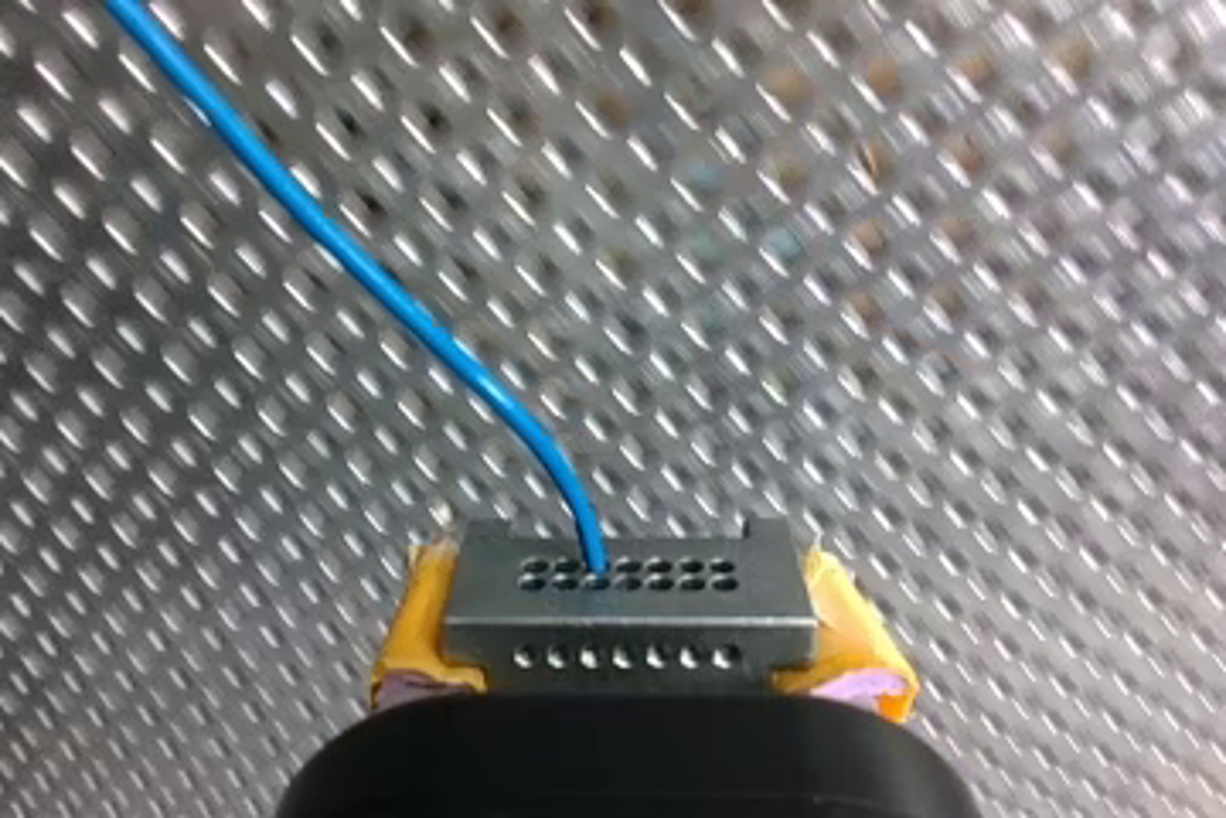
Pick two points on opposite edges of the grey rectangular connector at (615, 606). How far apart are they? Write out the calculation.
Actual size ≈ 4.0 cm
Opposite edges: (447, 606), (812, 606)
Size in the image = 812 − 447 = 365 px
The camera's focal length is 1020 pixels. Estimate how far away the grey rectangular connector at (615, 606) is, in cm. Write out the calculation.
Distance = focal length × actual size ÷ size in the image = 1020 × 4.0 ÷ 365 = 11.2 cm
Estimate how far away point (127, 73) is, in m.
0.231
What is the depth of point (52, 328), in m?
0.274
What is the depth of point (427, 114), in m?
0.234
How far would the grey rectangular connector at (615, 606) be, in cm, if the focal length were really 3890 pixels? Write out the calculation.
Distance = focal length × actual size ÷ size in the image = 3890 × 4.0 ÷ 365 = 42.6 cm
